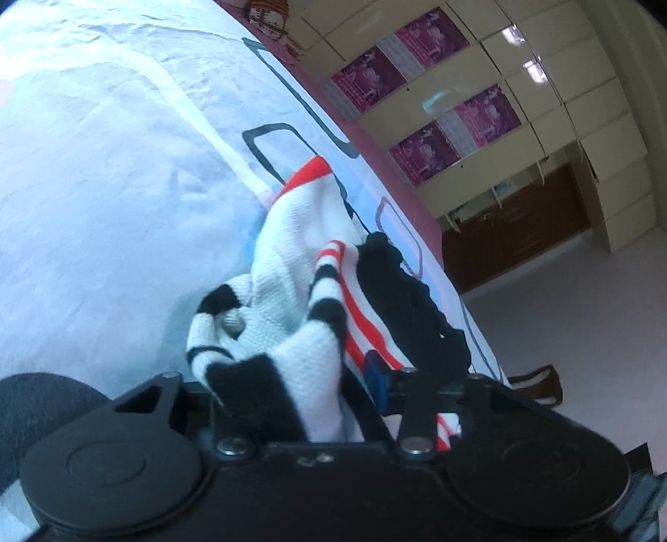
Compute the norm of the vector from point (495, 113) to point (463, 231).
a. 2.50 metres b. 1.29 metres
b
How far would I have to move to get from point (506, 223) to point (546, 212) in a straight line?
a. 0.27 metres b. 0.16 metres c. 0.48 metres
c
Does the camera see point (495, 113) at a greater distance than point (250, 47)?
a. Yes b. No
a
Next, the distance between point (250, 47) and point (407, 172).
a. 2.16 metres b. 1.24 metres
a
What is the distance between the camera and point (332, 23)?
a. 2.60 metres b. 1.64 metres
b
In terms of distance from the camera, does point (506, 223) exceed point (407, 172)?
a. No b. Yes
b
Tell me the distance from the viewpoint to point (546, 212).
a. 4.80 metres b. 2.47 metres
b
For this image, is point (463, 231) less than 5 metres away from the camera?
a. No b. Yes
b
